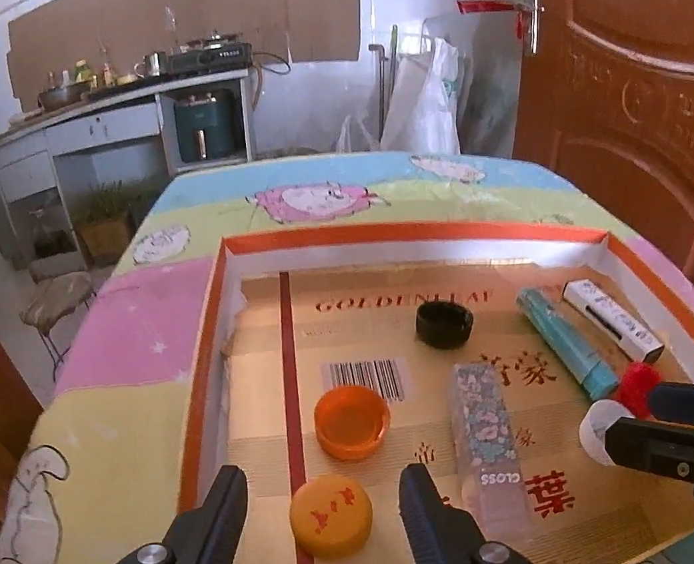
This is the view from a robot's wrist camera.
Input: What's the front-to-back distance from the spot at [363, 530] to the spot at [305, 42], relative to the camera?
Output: approx. 1.63 metres
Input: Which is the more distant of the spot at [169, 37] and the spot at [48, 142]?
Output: the spot at [169, 37]
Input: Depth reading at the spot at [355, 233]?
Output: approx. 0.27 metres
